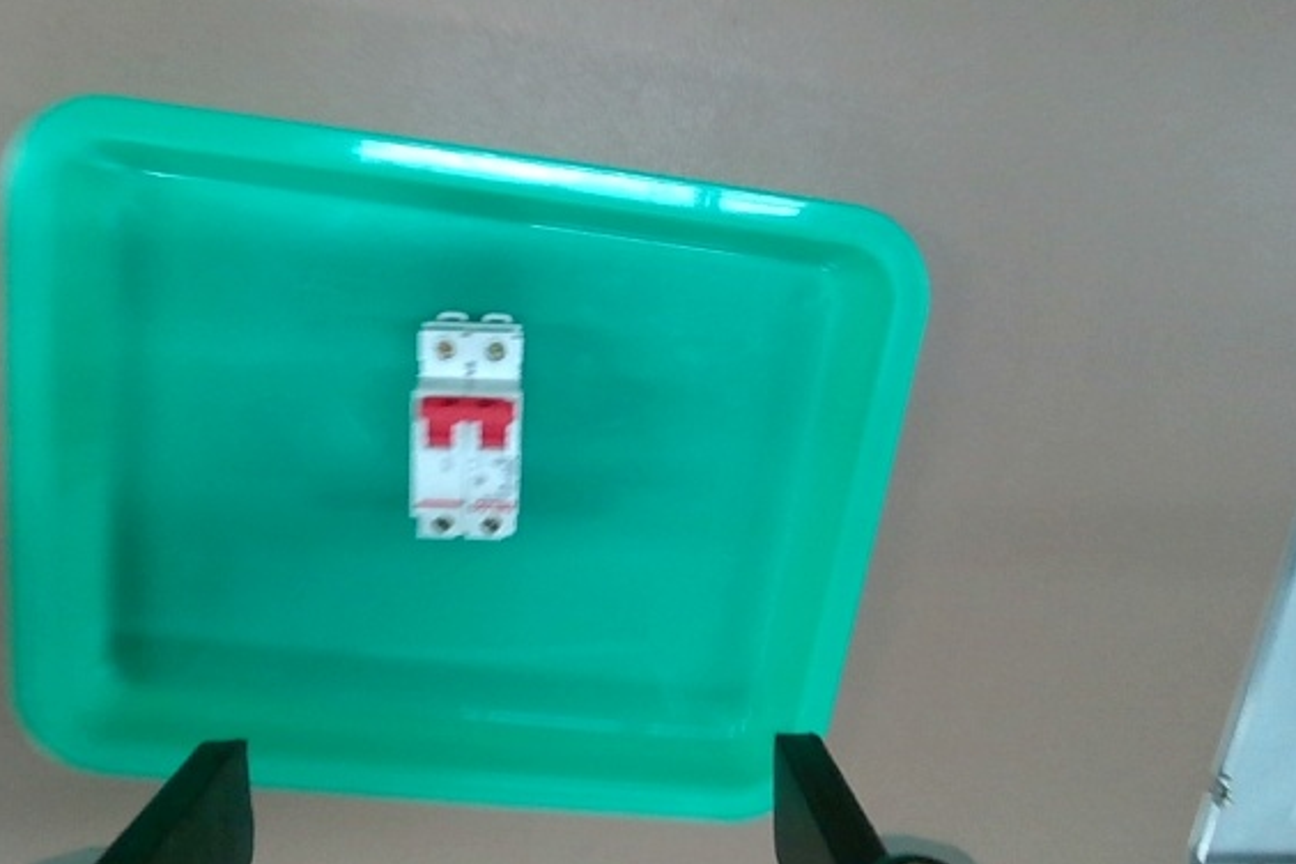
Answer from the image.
<question>How long is the breaker from one end to the other? No need to be exact.</question>
<answer>Around 78 millimetres long.</answer>
<question>Before the grasp: does the breaker fit within a 60 millimetres grip aperture? Reply YES or NO.</question>
<answer>YES.</answer>
<question>To pick up the green tray, how wide is it across? No need to be exact.</question>
<answer>327 millimetres or so.</answer>
<question>What depth does the camera see the green tray at? No need to be exact.</question>
<answer>It's roughly 337 millimetres from the lens.</answer>
